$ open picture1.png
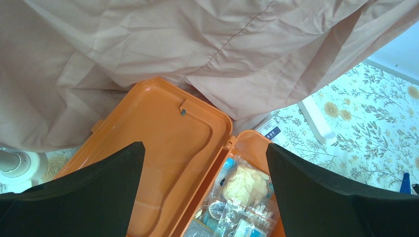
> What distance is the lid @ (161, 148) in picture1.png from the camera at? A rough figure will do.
About 31cm.
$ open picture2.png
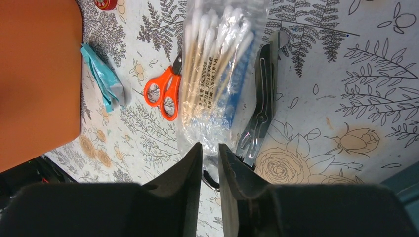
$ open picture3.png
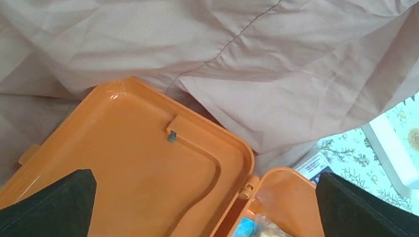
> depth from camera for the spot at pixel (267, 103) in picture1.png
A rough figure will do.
About 36cm.
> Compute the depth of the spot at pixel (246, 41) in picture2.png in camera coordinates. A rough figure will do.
About 13cm.
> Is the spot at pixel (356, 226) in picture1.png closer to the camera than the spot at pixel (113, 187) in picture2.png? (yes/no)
No.
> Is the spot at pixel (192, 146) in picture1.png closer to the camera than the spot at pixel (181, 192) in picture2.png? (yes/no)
No.
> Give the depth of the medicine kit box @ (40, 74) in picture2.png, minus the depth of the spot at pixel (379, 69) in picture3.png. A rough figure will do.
-12cm.
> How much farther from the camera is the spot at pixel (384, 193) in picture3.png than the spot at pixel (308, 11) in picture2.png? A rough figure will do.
37cm.
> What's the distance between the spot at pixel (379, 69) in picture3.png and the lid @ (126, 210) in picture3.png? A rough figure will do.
About 24cm.
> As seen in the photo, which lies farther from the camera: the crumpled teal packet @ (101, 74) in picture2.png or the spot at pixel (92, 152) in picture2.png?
The spot at pixel (92, 152) in picture2.png.
